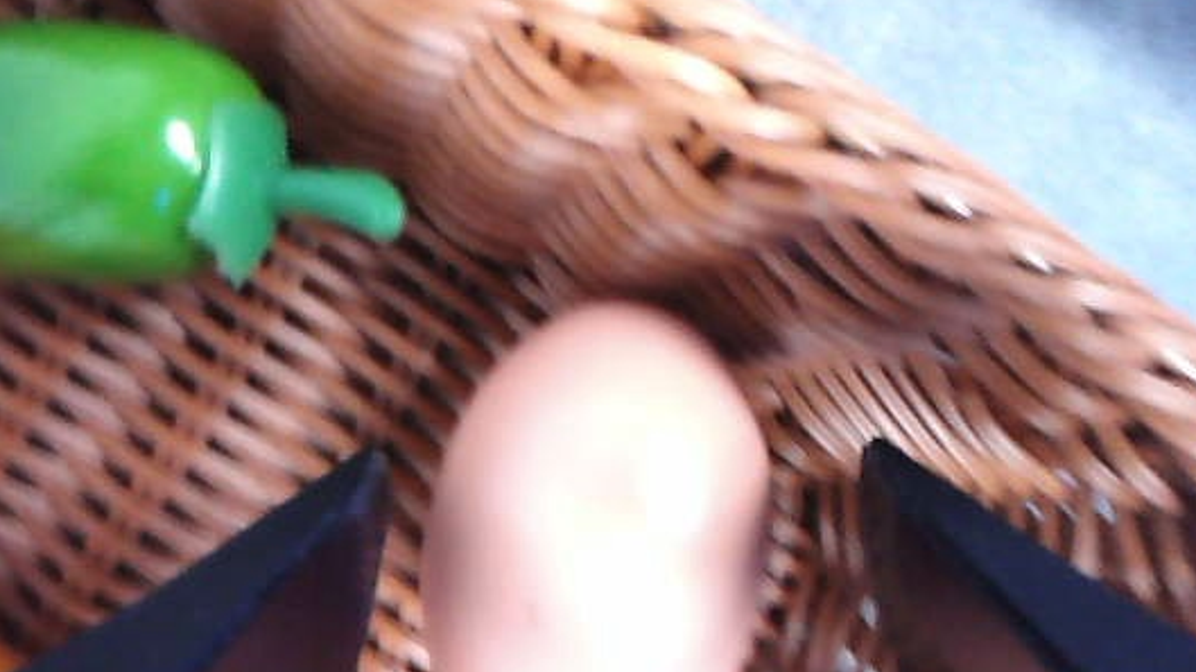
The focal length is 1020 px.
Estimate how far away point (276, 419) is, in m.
0.153
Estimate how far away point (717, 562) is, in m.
0.121
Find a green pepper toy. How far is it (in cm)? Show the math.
Position in the image: (78, 148)
Opposite edges: (139, 282), (150, 31)
Size in the image = √((150 - 139)² + (282 - 31)²) = 251 px
True size ≈ 2.9 cm
Depth = focal length · true size / size in the image = 1020 · 2.9 / 251 = 11.8 cm
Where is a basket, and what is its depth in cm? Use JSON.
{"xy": [568, 91], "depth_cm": 11.1}
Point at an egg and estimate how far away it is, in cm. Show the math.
Position in the image: (595, 537)
Opposite edges: (426, 536), (758, 536)
Size in the image = 758 - 426 = 332 px
True size ≈ 4.1 cm
Depth = focal length · true size / size in the image = 1020 · 4.1 / 332 = 12.6 cm
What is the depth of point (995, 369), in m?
0.118
